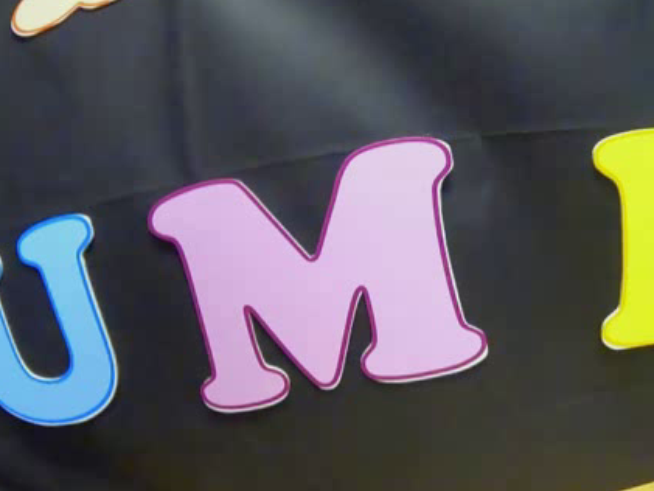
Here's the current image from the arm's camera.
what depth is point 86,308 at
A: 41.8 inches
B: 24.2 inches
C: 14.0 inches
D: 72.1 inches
B: 24.2 inches
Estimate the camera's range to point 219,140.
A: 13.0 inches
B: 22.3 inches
B: 22.3 inches
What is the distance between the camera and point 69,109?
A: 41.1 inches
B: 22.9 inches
B: 22.9 inches
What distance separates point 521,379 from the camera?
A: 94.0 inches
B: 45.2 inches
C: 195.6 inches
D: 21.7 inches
D: 21.7 inches
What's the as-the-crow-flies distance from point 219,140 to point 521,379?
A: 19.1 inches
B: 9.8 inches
A: 19.1 inches
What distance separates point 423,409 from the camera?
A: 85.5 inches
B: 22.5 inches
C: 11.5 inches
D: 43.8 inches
B: 22.5 inches
